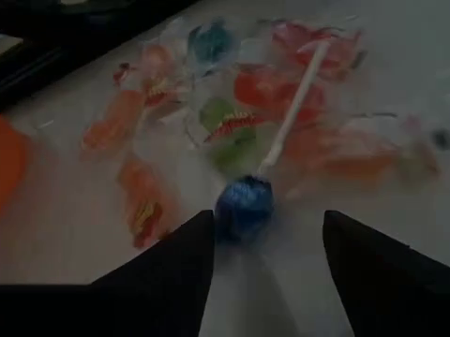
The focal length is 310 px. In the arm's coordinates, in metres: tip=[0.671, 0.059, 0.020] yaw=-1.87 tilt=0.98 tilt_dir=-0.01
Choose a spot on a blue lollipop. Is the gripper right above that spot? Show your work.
Blue lollipop: at (244, 210)
Going straight down, the gripper lands at: (285, 234)
Gap right in the image ≈ -0.010 m
Gap up in the image ≈ 0.005 m
Image right, in the arm's axes = (cos(yaw), sin(yaw)) = (cos(-1.87), sin(-1.87)) = (-0.295, -0.956)
Image up, in the arm's axes = (-sin(yaw), cos(yaw)) = (0.956, -0.295)
Move = gap right * image right + gap up * image up = -0.010 * (-0.295, -0.956) + 0.005 * (0.956, -0.295) = (0.008, 0.008) m
Goal = tip + move = (0.671, 0.059) + (0.008, 0.008) = (0.679, 0.067) m
Distance to move = sqrt(0.008^2 + 0.008^2) = 0.011 m
Lined up (within 0.02 m)? 0.011 < 0.02, so yes
